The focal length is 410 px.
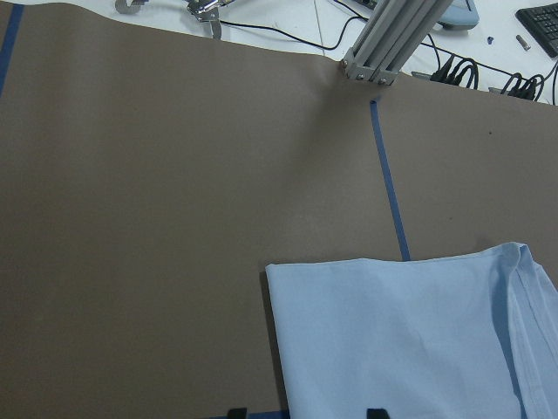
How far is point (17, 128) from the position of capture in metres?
0.355

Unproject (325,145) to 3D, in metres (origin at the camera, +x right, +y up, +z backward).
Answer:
(0.052, 0.075, -0.460)

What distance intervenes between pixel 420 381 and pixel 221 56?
400 millimetres

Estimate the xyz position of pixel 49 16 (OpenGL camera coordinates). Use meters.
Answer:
(-0.237, 0.202, -0.416)

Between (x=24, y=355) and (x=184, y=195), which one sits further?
(x=184, y=195)

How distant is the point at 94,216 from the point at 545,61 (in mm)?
1002

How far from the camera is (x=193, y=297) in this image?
340mm

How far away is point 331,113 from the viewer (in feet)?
1.589

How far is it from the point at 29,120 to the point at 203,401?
11.27 inches

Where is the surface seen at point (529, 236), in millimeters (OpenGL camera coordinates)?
(310, -30, -501)

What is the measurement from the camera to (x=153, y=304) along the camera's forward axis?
0.328 meters

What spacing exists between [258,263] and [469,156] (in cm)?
33.3

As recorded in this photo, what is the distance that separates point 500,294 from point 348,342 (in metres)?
0.197

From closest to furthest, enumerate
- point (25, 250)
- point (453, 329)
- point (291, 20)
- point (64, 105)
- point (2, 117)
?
1. point (25, 250)
2. point (2, 117)
3. point (64, 105)
4. point (453, 329)
5. point (291, 20)

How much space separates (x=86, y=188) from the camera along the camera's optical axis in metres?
0.352

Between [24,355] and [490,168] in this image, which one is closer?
[24,355]

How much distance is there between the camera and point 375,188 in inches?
17.92

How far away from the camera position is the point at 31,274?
30.9cm

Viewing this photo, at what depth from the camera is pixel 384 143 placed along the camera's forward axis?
49.1cm

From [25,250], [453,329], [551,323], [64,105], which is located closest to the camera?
[25,250]

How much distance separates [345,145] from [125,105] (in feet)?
0.790

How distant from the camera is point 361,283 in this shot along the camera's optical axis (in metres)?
0.396

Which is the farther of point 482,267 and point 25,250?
point 482,267
